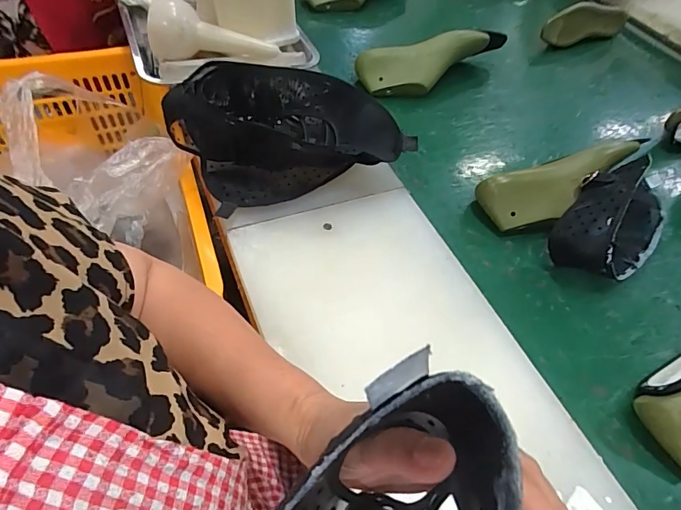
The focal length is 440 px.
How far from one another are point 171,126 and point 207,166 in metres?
0.066

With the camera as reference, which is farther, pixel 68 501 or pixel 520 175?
pixel 520 175

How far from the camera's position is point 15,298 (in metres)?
0.193

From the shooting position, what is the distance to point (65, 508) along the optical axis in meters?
0.176

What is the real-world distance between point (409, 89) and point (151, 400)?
738 millimetres

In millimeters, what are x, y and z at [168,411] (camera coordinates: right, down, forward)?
(-95, 87, 242)

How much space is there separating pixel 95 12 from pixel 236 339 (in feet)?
3.133

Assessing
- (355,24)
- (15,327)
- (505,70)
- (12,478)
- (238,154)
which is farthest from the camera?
(355,24)

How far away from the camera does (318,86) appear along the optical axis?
0.622 m

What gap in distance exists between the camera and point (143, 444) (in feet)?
0.699

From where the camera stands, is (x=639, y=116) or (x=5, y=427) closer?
(x=5, y=427)

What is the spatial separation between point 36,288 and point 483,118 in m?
0.784

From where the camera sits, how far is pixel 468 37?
0.815 meters

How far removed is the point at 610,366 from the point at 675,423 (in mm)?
87

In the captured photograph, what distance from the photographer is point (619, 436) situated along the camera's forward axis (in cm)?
46.7

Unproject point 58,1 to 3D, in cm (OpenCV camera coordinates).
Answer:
(-56.8, -51.0, 87.9)

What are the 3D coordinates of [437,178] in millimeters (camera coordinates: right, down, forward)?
(155, -123, 702)

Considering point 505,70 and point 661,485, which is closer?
point 661,485

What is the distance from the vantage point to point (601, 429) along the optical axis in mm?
470

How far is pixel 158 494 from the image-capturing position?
208mm

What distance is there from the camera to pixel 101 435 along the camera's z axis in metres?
0.198

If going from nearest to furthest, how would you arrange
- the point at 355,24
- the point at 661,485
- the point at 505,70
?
the point at 661,485 < the point at 505,70 < the point at 355,24

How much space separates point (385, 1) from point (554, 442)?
106.6 cm
